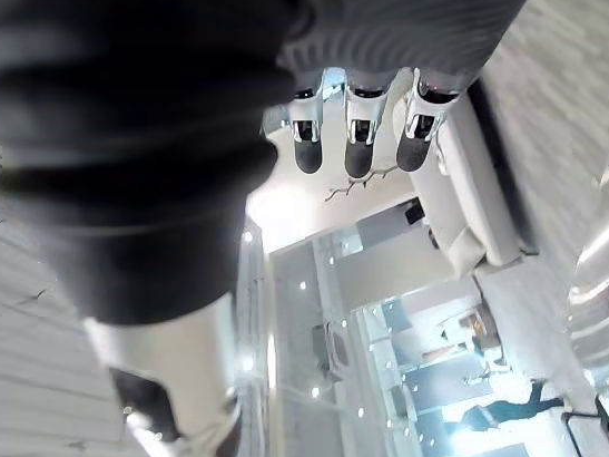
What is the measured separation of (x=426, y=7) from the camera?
67 millimetres

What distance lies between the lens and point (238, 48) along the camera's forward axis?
0.169ft

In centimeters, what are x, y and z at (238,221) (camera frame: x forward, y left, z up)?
(6.9, 1.3, 0.1)

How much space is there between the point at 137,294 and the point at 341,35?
0.215 ft

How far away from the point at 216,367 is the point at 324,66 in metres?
0.076

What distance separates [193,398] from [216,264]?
3.7cm

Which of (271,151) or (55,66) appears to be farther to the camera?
(271,151)

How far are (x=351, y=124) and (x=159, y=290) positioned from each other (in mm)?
122

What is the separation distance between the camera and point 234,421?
3.76 inches

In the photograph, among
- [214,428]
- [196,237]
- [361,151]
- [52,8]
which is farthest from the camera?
[361,151]

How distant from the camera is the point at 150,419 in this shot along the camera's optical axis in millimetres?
80

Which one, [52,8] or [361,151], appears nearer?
[52,8]

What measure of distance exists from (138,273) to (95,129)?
26 mm

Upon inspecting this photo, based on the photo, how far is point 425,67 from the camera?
0.087 meters

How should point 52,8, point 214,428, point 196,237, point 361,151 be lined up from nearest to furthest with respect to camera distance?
point 52,8, point 196,237, point 214,428, point 361,151

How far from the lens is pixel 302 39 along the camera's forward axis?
2.63 inches

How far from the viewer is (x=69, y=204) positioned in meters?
0.054

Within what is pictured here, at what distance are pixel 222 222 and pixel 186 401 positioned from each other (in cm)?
4.7

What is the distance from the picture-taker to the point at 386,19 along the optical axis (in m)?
0.068

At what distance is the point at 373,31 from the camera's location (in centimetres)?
7.0

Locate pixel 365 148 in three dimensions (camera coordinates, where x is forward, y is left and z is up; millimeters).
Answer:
(176, -32, 41)

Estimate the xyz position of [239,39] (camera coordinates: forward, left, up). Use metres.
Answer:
(0.051, 0.009, 0.028)

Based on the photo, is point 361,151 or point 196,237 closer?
point 196,237
